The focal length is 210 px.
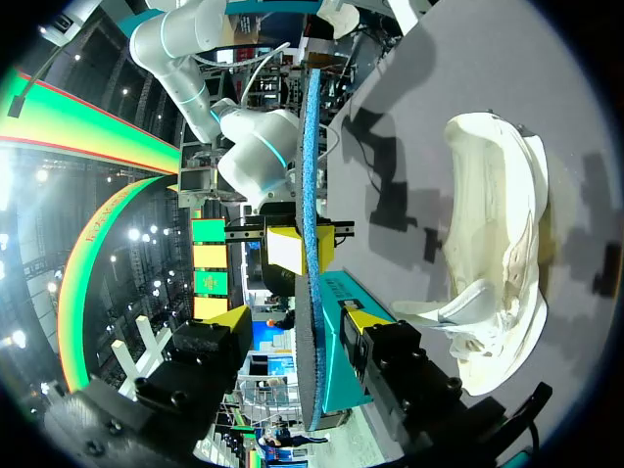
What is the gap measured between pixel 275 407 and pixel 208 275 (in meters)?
4.698

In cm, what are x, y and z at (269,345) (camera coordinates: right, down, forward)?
(-141.3, 380.5, 627.1)

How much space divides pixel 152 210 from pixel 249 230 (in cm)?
652.1

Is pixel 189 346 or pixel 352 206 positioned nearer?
pixel 189 346

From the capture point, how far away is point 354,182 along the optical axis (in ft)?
2.075

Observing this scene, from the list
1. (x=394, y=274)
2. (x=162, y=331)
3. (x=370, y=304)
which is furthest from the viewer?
(x=162, y=331)

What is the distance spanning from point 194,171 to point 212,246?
4822mm

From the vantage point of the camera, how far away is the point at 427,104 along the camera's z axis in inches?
10.38

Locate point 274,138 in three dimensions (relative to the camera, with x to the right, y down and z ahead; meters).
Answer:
(-0.062, -0.161, 0.319)

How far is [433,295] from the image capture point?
289 millimetres

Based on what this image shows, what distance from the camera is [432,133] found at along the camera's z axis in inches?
10.70

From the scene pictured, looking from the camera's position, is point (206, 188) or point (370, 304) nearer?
point (370, 304)

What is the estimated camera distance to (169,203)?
567.3 centimetres

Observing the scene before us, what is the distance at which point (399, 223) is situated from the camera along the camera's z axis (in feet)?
1.313

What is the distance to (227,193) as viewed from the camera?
2414mm

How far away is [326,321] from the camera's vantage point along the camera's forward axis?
42.7 cm

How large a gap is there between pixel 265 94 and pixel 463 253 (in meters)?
2.922

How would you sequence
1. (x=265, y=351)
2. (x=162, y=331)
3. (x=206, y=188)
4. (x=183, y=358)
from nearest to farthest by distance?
(x=183, y=358), (x=206, y=188), (x=162, y=331), (x=265, y=351)

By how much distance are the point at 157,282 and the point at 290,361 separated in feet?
16.013

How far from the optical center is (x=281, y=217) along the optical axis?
200 millimetres

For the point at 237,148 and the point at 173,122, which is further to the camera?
the point at 173,122

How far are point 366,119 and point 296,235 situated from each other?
51.5 centimetres

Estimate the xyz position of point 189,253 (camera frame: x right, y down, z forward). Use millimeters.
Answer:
(-4227, 667, 6277)
